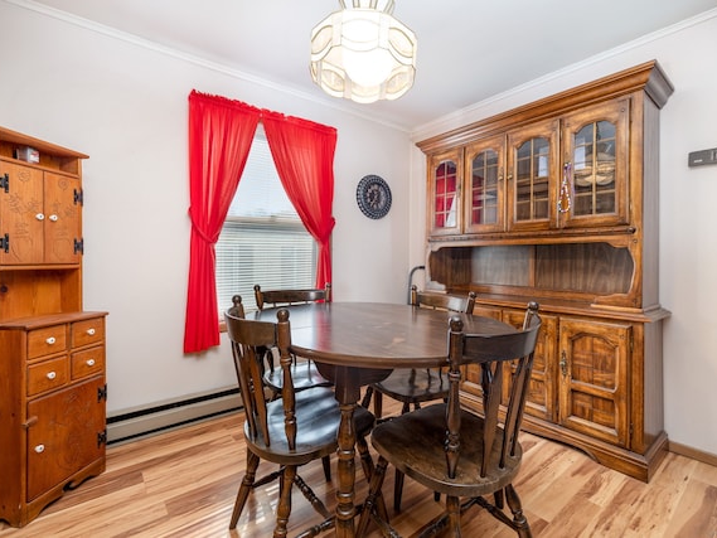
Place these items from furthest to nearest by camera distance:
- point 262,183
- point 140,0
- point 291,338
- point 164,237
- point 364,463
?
1. point 262,183
2. point 164,237
3. point 140,0
4. point 364,463
5. point 291,338

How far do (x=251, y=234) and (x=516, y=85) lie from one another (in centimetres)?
246

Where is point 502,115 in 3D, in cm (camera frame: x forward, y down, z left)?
(258, -113, -106)

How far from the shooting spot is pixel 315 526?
1435mm

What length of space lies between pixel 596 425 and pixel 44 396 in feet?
9.43

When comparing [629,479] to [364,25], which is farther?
[629,479]

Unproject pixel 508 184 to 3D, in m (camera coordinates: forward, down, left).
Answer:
(2.59, -0.63, -1.11)

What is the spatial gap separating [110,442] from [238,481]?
0.96 metres

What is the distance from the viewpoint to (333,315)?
74.7 inches

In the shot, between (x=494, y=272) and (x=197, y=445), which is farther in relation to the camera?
(x=494, y=272)

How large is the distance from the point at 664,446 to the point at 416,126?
332 centimetres

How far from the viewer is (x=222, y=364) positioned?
2.69 meters

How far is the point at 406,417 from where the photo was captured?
146 cm

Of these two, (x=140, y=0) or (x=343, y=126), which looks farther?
(x=343, y=126)

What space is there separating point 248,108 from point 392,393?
2.28m

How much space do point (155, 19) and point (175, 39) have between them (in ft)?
0.65

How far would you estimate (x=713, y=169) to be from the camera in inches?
77.1

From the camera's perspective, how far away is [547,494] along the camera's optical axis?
1.75 m

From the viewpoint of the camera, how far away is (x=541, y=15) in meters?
2.00

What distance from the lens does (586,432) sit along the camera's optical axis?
2.08m

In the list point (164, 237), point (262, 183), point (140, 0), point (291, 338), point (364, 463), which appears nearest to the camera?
point (291, 338)

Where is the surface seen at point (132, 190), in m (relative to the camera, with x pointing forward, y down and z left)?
(2.34, -0.50, 1.44)

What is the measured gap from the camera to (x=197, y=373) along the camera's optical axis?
2.58 m
